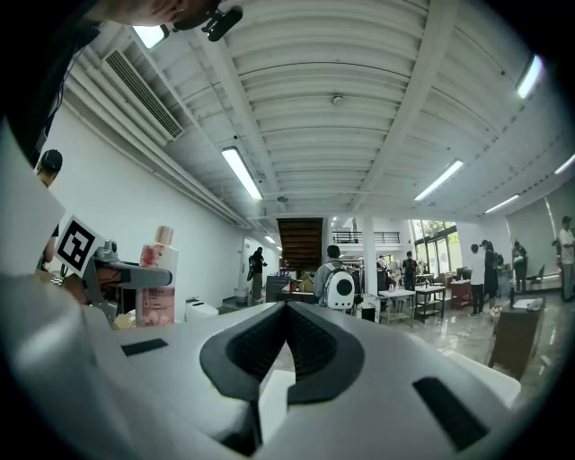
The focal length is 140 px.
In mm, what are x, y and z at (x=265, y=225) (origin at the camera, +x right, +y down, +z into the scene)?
(-699, -164, 4136)

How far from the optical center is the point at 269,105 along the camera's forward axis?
1.103 m

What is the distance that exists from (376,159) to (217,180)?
8.845 ft

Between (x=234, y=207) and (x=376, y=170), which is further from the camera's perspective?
(x=234, y=207)

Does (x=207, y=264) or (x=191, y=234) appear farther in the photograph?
(x=207, y=264)

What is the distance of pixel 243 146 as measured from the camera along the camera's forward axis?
1628mm

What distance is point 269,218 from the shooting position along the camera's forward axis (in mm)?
3458

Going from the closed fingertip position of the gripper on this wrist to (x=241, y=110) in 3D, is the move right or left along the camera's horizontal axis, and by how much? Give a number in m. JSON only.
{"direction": "left", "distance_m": 0.437}

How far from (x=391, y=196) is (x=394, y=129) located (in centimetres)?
181.4

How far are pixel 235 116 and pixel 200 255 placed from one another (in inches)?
100.78

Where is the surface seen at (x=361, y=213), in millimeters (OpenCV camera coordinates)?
(1728, -402, 2964)

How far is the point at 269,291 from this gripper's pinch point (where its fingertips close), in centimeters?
316.6

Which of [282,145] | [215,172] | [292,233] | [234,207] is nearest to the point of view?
[282,145]

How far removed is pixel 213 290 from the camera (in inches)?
109.66

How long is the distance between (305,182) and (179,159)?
2222mm

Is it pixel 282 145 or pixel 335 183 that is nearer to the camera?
pixel 282 145

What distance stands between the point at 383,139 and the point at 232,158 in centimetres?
189.5

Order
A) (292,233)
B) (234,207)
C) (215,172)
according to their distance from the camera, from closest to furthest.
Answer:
(215,172), (234,207), (292,233)

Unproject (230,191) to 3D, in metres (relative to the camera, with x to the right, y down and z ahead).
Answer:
(-1.229, -0.822, 2.708)

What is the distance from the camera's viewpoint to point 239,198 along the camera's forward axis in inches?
116.75

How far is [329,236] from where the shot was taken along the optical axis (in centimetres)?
319.5

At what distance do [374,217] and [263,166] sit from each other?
8.903 feet

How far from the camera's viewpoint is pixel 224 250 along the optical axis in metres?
3.346

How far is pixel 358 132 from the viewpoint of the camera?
1.322 meters

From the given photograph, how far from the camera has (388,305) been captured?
2175mm

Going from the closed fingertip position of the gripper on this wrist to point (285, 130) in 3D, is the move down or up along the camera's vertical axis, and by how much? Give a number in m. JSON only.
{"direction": "up", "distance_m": 1.234}

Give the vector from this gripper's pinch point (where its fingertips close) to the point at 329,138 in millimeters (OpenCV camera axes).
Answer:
(520, -1201, 1370)
